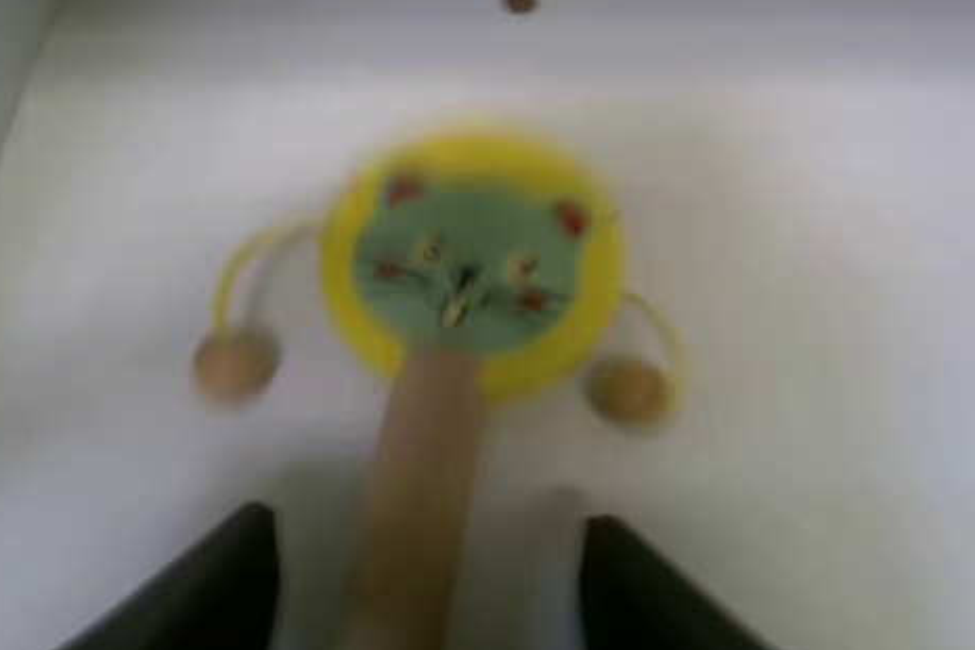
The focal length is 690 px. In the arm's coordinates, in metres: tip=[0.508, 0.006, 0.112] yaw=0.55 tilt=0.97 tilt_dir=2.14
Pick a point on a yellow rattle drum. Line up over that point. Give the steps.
Yellow rattle drum: pixel (472, 258)
Going straight down, the gripper lands at: (439, 525)
Error right in the picture ≈ 0.005 m
Error up in the picture ≈ 0.047 m
Picture right, in the arm's axes = (cos(yaw), sin(yaw)) = (cos(0.55), sin(0.55)) = (0.853, 0.523)
Picture up, in the arm's axes = (-sin(yaw), cos(yaw)) = (-0.523, 0.853)
Move = error right × picture right + error up × picture up = 0.005 × (0.853, 0.523) + 0.047 × (-0.523, 0.853) = (-0.020, 0.043) m
Target = tip + move = (0.508, 0.006) + (-0.020, 0.043) = (0.488, 0.049) m
Length of the move = √((-0.020)² + 0.043²) = 0.047 m
Lined up before moving (within 0.02 m)? 0.047 ≥ 0.02, so no
